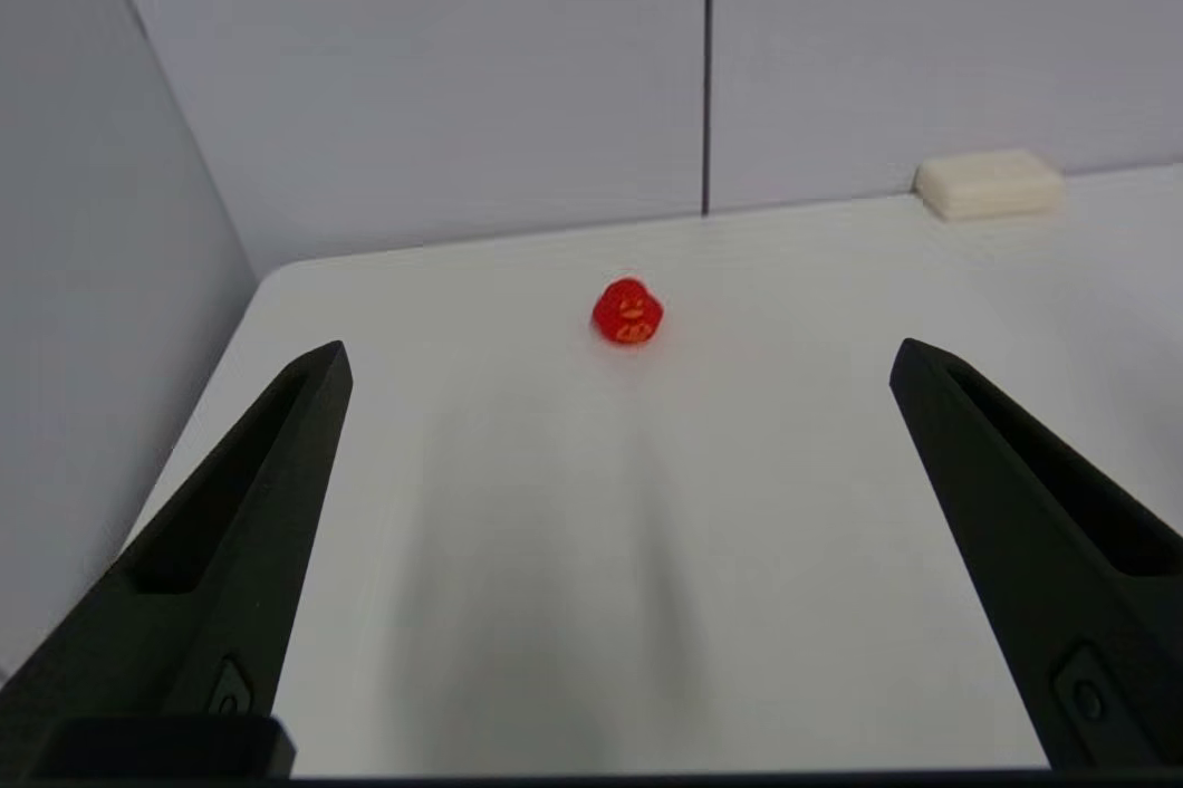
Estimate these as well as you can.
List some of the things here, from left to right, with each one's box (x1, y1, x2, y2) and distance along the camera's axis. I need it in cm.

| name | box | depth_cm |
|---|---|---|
| small red object | [593, 278, 663, 345] | 46.0 |
| white rectangular block | [914, 150, 1065, 221] | 54.4 |

